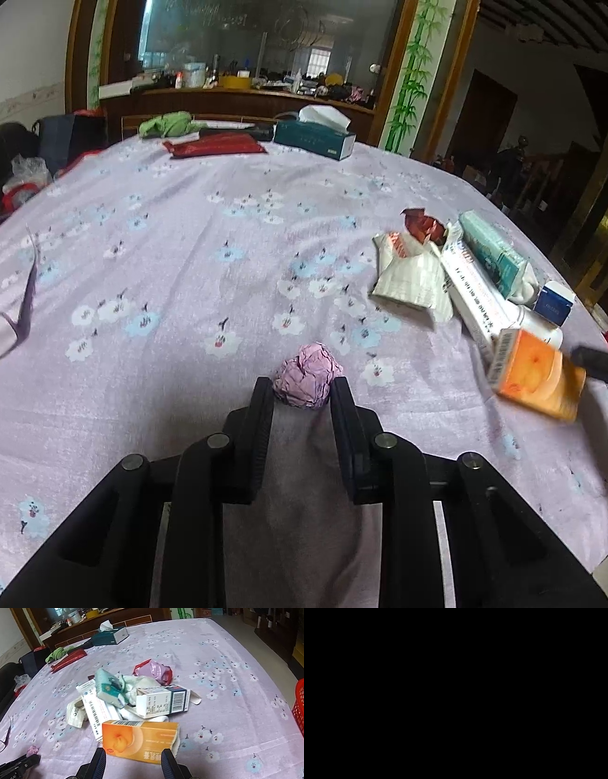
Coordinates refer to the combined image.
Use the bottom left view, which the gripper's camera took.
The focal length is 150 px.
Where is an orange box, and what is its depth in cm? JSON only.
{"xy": [139, 741], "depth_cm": 18.8}
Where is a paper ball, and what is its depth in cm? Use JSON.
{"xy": [32, 750], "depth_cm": 27.1}
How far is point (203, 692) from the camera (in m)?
0.254
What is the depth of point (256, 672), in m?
0.239
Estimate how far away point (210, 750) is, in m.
0.179
